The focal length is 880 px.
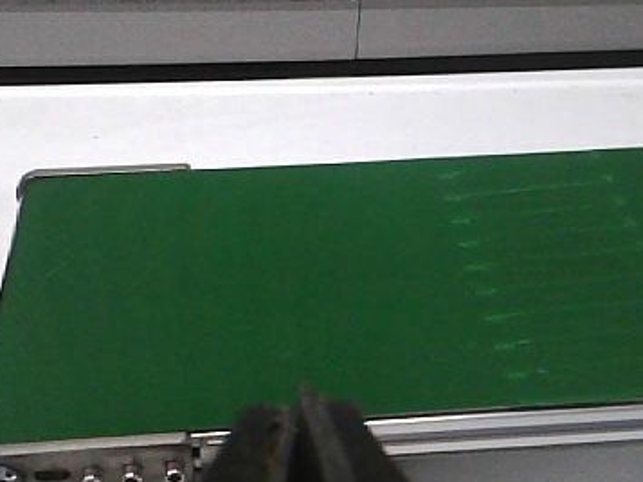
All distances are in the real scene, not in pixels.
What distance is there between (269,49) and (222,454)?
0.52 meters

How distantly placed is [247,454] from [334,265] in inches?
10.76

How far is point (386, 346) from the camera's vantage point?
0.34 m

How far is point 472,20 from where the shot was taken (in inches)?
23.19

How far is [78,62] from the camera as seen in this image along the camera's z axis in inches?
23.15

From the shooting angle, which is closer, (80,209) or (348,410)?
(348,410)

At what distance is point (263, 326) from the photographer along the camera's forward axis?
34.4cm

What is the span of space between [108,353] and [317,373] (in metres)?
0.08

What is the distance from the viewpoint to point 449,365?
13.06 inches

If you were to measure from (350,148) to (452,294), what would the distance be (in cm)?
20.5

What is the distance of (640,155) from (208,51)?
0.951ft

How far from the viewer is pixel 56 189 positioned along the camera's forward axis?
1.319 ft

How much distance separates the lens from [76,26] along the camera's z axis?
56.7cm

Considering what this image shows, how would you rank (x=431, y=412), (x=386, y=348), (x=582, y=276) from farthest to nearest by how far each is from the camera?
(x=582, y=276) → (x=386, y=348) → (x=431, y=412)

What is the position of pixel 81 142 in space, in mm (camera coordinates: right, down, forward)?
(-148, -60, 541)

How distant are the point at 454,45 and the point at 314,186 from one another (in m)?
0.24

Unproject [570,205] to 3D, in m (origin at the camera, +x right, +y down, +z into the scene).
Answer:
(0.111, -0.016, 0.402)

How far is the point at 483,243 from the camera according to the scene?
38.3 cm

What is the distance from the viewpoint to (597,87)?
59.9 centimetres

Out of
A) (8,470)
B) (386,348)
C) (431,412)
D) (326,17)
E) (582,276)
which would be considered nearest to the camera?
(8,470)

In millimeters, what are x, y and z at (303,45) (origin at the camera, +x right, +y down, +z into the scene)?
(-12, -130, 591)

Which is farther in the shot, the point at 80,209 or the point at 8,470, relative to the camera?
the point at 80,209

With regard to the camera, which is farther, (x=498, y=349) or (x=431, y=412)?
(x=498, y=349)
